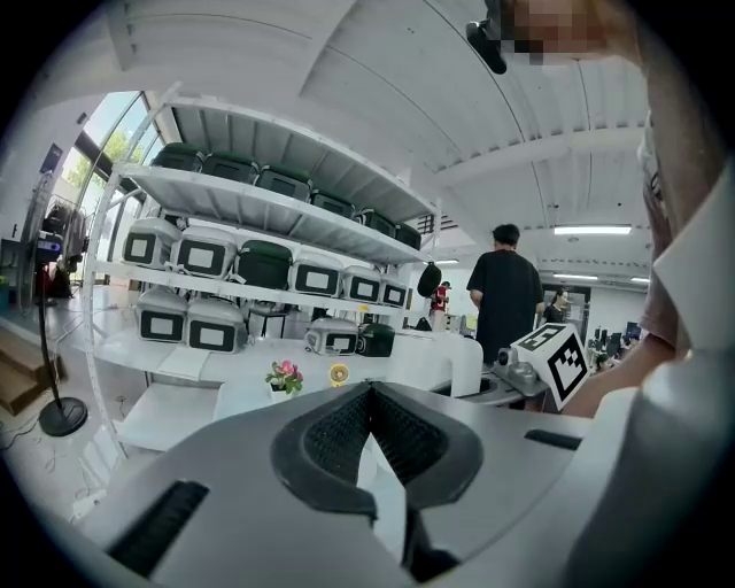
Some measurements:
I want to know how far point 366,424 is from point 261,264.
[1] 93.3 centimeters
[2] 47.6 centimeters
-> 1
I want to know how far point 330,402 is from point 363,237.
[1] 495.9 centimeters
[2] 104.4 centimeters
[3] 47.9 centimeters
[4] 227.5 centimeters
-> 2
I want to know how far point 261,227 is from point 441,170.
[1] 110.6 centimeters
[2] 53.5 centimeters
[3] 228.7 centimeters
-> 3
Next: point 330,402 or point 261,227, which is closer to the camera?
[1] point 330,402
[2] point 261,227
-> 1
From this vantage point, how far off is point 261,264?
[1] 38.5 centimeters
[2] 8.7 centimeters
[3] 81.0 centimeters
[4] 18.3 centimeters
-> 3
Tell me the distance from the camera to point 366,424.
[1] 14.4 centimeters
[2] 9.6 centimeters
-> 2
